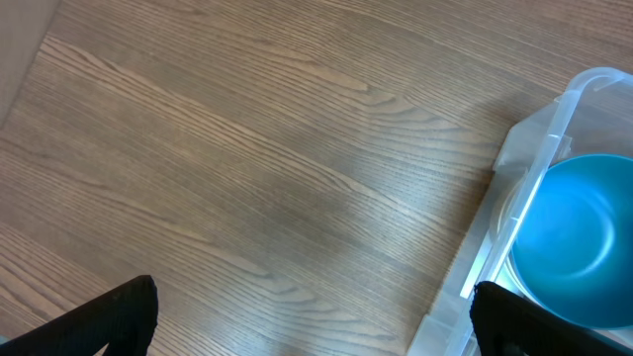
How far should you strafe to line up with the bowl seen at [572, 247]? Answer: Right 0.296 metres.
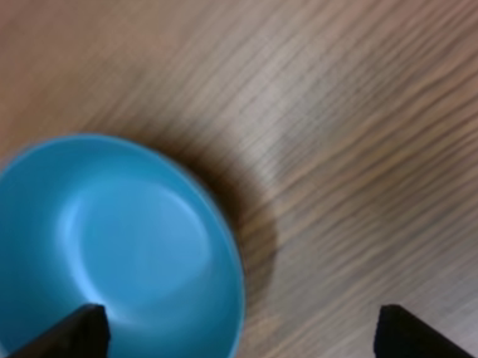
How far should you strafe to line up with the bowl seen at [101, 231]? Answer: Left 0.095 metres.
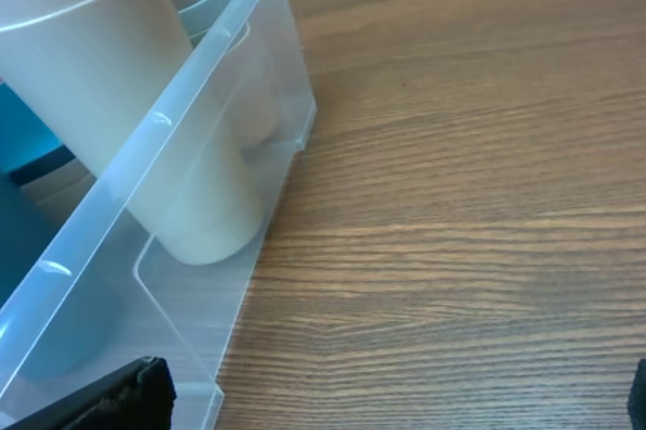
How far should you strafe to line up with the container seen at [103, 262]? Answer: Left 0.106 metres.
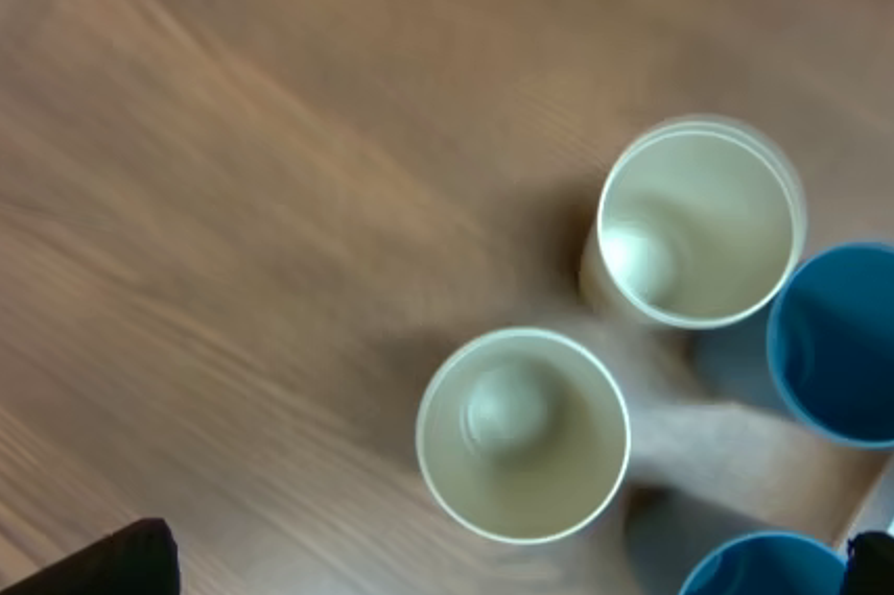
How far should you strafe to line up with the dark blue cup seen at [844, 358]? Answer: Right 0.192 metres.
